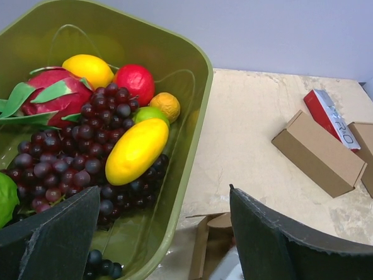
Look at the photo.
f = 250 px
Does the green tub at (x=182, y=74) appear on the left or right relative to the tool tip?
right

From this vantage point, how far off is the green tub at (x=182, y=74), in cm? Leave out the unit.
43.0

